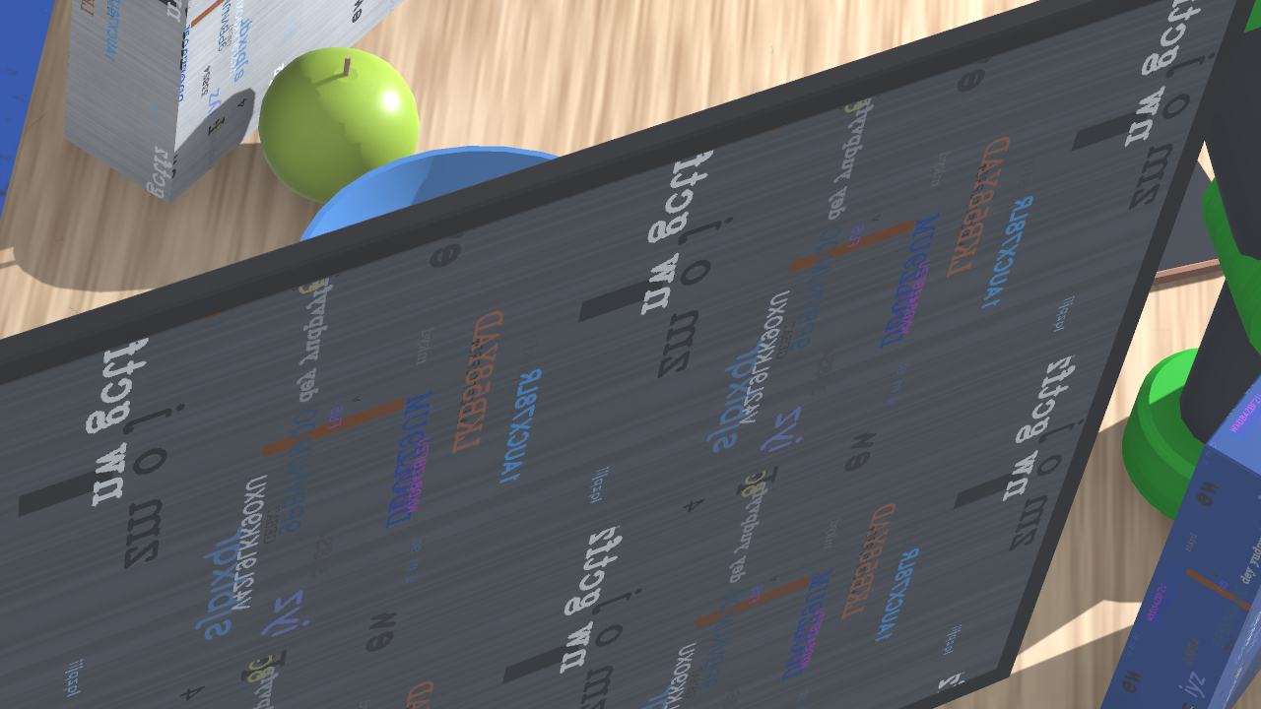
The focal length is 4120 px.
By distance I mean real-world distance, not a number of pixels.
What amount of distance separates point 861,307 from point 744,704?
0.207 metres

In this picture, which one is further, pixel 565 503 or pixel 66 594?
pixel 565 503

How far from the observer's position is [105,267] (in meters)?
1.706

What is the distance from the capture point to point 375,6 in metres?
1.810

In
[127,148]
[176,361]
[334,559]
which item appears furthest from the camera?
[127,148]

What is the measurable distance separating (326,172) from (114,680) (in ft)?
1.765

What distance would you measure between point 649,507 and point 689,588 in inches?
2.37

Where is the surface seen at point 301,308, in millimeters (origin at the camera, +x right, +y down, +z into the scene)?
(-89, -12, 1113)

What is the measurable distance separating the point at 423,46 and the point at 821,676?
0.481 meters

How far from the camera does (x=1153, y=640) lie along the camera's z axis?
5.131 ft

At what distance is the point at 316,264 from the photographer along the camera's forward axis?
1103mm

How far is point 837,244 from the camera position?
1.234m

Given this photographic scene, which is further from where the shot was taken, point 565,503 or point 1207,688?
point 1207,688

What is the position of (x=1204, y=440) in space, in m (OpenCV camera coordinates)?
(0.234, 0.035, 1.684)

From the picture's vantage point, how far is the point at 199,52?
1.678 m

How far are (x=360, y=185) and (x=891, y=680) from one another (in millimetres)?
348

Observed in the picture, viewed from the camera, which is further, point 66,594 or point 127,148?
point 127,148

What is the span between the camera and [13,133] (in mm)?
2682

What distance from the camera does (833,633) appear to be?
1419 millimetres

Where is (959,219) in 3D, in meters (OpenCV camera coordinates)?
(0.100, -0.041, 1.261)

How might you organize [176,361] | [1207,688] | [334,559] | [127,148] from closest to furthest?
1. [176,361]
2. [334,559]
3. [1207,688]
4. [127,148]

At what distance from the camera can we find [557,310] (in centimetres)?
118.0

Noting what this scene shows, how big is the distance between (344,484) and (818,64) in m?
0.701
